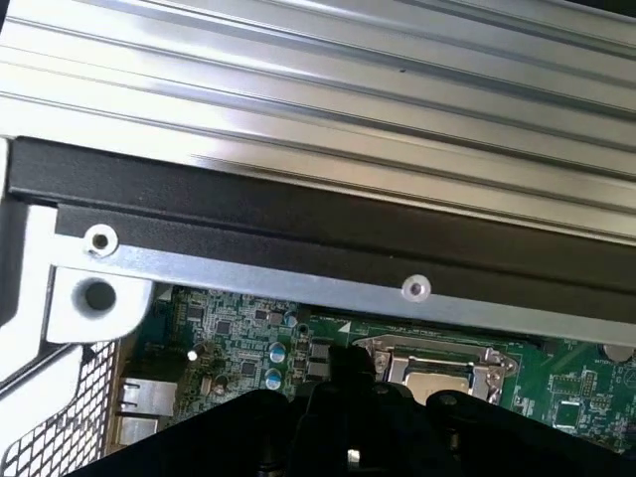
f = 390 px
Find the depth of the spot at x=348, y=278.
about 6 cm
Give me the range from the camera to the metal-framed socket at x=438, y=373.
about 22 cm
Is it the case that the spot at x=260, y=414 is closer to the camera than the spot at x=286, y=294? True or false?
false
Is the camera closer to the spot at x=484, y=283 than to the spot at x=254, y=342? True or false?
true
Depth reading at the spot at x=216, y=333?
about 21 cm
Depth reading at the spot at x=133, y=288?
about 6 cm
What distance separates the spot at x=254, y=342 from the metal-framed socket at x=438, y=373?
about 10 cm
